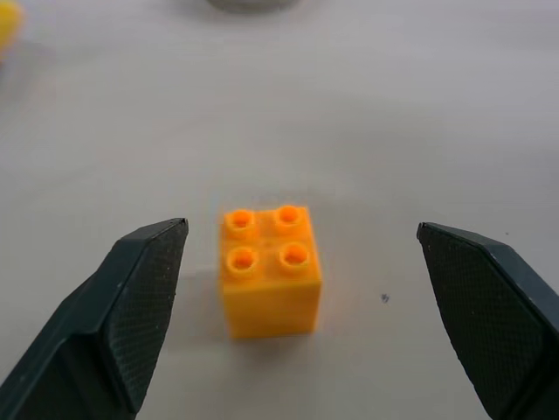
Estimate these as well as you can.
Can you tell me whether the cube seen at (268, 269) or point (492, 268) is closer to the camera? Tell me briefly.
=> It's point (492, 268).
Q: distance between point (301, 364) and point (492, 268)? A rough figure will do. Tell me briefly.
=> Straight line: 3 in.
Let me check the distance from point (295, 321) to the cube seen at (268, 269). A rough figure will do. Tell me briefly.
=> roughly 1 in
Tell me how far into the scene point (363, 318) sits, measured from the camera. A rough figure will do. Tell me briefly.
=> Close to 5 in.
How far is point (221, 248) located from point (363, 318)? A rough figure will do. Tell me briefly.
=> Just about 2 in.
